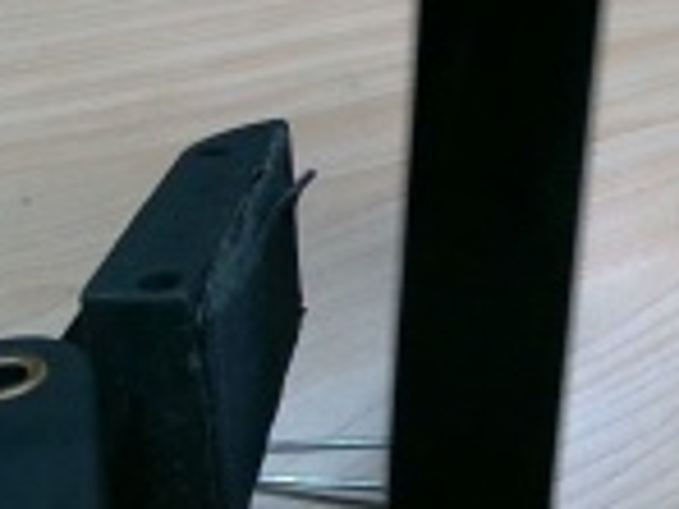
Query: Let me know the depth of the spot at pixel (x=227, y=112). (in inches) Round it. Number only.
Result: 13
Query: So how far away from us is the spot at pixel (x=89, y=222) in this picture in inches? Round it. Number only.
Result: 12
Query: How far into the scene is the spot at pixel (x=323, y=378), counting from the camera in inches? Round it. Number only.
Result: 10
Query: i need the depth for the spot at pixel (x=167, y=272)
(in inches) Round it. Number only.
Result: 3
Query: Which object has the greater depth, the spot at pixel (x=116, y=259) or the spot at pixel (x=401, y=153)?
Result: spot at pixel (x=401, y=153)
Query: In this picture, how far from the camera is the spot at pixel (x=144, y=272) in inches? Round it. Number only.
Result: 3
Query: dist the spot at pixel (x=144, y=272) to the spot at pixel (x=323, y=378) in inches? Round it. Number only.
Result: 7
